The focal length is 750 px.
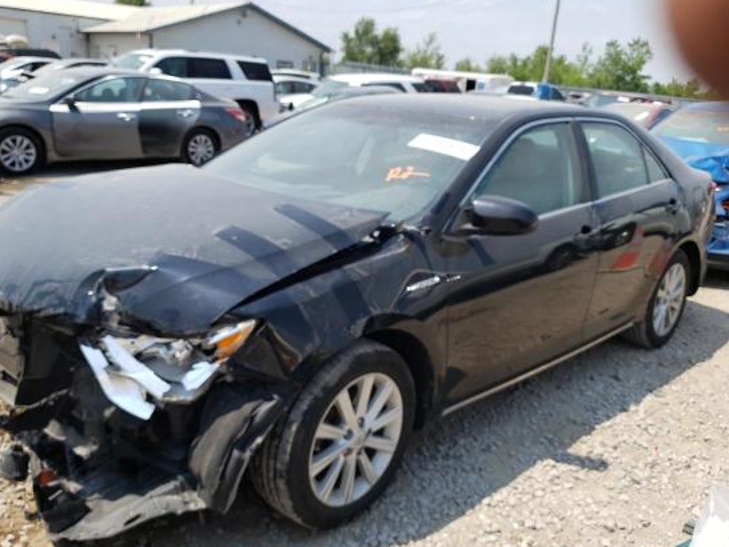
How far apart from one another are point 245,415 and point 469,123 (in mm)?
1922

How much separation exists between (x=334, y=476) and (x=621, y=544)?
118cm

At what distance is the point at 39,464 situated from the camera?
8.64ft

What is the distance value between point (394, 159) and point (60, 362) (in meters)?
1.75

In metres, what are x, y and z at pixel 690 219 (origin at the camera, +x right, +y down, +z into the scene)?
(2.12, -0.35, 4.86)

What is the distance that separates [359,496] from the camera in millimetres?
2884

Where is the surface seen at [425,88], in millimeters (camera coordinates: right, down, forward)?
(1546, -4703, 19080)

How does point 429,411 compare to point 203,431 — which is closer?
point 203,431

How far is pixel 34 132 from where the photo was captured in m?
9.35

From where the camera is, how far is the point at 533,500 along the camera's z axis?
313 cm

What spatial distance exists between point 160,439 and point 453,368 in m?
1.28

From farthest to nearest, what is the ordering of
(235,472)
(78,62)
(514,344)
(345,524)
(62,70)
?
1. (78,62)
2. (62,70)
3. (514,344)
4. (345,524)
5. (235,472)

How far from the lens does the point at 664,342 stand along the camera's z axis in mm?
4995

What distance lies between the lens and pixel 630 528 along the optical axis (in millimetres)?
3034

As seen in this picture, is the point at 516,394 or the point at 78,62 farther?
the point at 78,62

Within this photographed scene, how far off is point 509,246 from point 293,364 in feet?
4.31

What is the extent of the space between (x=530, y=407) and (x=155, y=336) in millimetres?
2187

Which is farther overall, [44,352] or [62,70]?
[62,70]

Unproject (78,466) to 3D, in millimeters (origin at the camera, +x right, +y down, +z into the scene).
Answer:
(-1005, 677, 2617)

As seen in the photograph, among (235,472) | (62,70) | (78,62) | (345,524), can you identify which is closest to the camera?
(235,472)

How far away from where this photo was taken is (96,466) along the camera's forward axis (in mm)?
2607

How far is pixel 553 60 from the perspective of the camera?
159cm

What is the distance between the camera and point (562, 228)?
3729 mm
